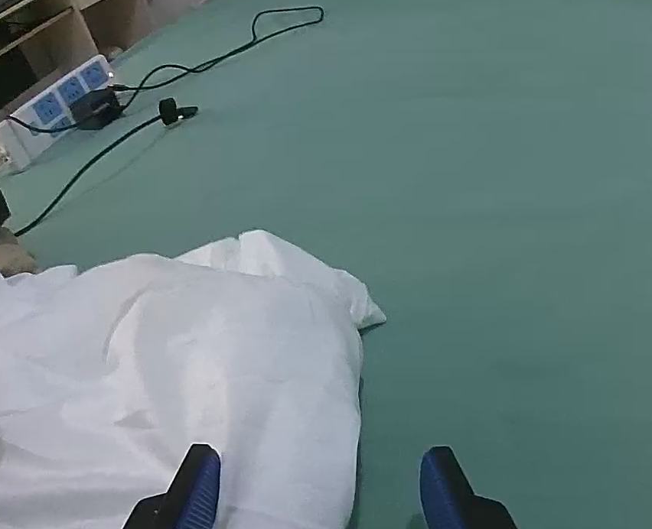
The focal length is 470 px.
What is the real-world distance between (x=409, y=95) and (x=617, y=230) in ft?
0.707

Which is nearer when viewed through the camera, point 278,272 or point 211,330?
point 211,330

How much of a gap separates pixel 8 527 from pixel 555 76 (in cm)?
48.8

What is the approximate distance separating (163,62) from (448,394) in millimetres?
686

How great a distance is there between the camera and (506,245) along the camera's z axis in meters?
0.227

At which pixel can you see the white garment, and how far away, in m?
(142, 384), 0.137 m

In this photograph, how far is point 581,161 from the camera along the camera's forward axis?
27.0 centimetres

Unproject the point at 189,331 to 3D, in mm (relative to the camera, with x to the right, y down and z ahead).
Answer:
(-45, 21, 148)

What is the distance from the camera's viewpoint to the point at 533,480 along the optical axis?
0.462 feet

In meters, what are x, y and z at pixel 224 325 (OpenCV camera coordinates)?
(-0.032, 0.019, 0.145)

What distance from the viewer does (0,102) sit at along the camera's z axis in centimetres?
137.1

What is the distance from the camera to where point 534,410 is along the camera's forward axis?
160mm

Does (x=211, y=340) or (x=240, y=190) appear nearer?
(x=211, y=340)

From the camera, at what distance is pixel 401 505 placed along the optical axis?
0.145 m

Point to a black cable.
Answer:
(138,88)

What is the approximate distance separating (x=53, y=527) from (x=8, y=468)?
3.1cm

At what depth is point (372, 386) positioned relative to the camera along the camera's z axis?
0.606 feet

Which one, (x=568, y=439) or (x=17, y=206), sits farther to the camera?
(x=17, y=206)

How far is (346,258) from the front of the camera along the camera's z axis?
0.244m
